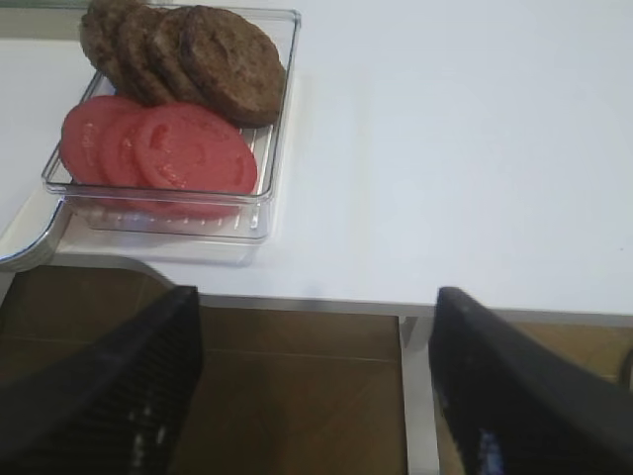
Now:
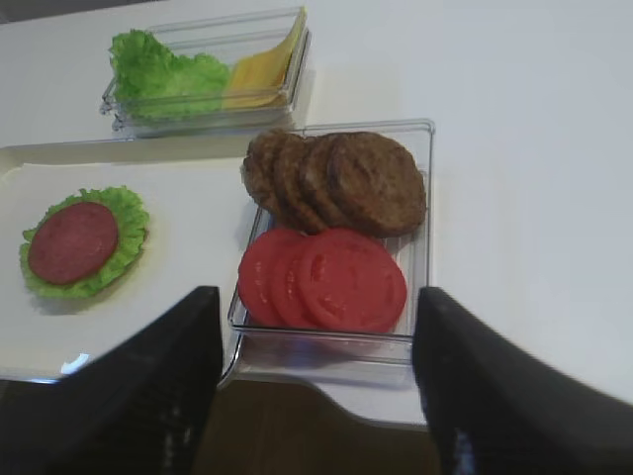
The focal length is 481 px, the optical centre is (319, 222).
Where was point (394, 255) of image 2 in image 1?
[247, 143]
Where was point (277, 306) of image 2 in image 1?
[105, 169]
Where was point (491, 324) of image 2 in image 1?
[337, 210]
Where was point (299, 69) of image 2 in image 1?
out of view
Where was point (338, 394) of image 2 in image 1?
[172, 272]
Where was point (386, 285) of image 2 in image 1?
[235, 165]
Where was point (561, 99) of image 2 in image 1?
[423, 24]
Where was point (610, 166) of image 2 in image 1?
[459, 84]
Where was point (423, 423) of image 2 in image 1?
[260, 296]
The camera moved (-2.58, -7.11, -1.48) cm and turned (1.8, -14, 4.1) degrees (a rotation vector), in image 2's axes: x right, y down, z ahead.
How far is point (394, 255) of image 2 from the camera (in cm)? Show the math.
Same point in image 1: (247, 143)
Lens distortion: small
With the camera's turn undone = (247, 143) rotated by (-1.8, 14, -4.1) degrees = (360, 160)
Parallax in y = 160 - 255 = -95 px
Pixels from centre = 160 - 222 = -62 px
Depth = (focal length * move down - pixels from centre * move ahead) / parallax = (481 * (-7.11) - (-62) * (-1.48)) / (-95) = (-3419.91 - 91.76) / (-95) = -3511.67 / (-95) = 37.0 cm
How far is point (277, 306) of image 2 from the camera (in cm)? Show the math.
Same point in image 1: (105, 169)
Lens distortion: small
With the camera's turn undone = (105, 169) rotated by (-1.8, 14, -4.1) degrees = (232, 198)
Parallax in y = 198 - 306 = -108 px
Pixels from centre = 198 - 222 = -24 px
Depth = (focal length * move down - pixels from centre * move ahead) / parallax = (481 * (-7.11) - (-24) * (-1.48)) / (-108) = (-3419.91 - 35.52) / (-108) = -3455.43 / (-108) = 32.0 cm
